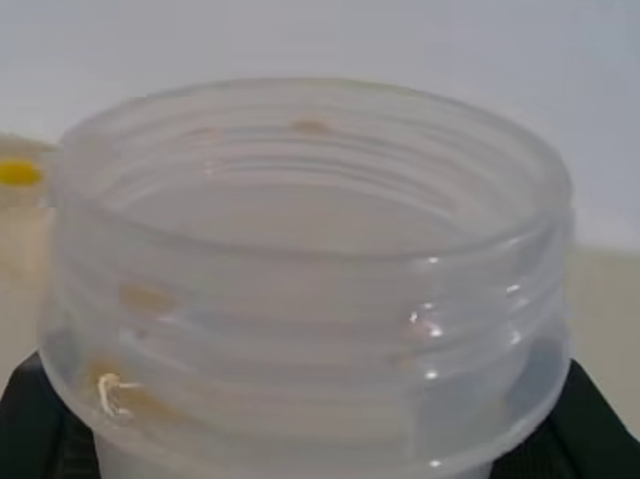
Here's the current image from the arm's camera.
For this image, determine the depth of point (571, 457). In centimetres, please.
6.8 cm.
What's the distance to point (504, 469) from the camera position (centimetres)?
It's about 7.5 cm away.
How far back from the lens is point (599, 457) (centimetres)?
6.8 cm, roughly.
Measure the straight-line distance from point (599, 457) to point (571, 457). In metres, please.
The distance is about 0.003 m.
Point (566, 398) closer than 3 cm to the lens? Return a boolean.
False
